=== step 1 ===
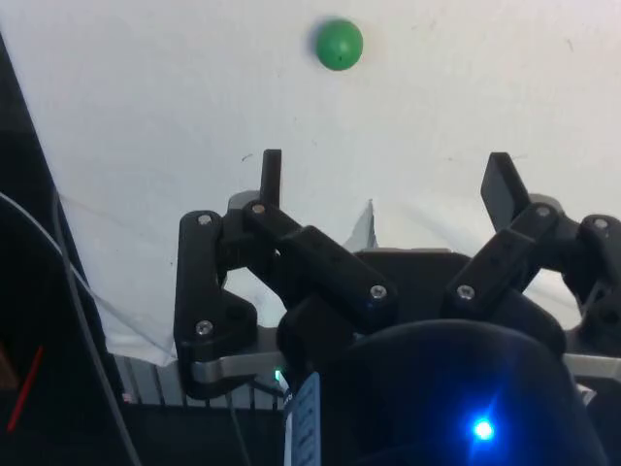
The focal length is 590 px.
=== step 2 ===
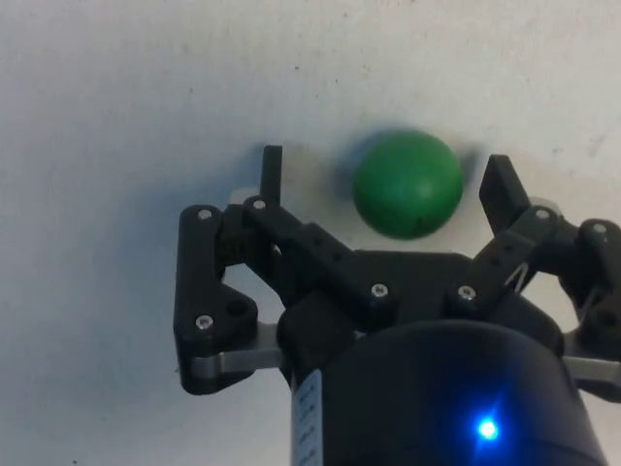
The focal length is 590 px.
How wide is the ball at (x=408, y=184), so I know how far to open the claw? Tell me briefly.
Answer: About 4.0 centimeters, judging by the image.
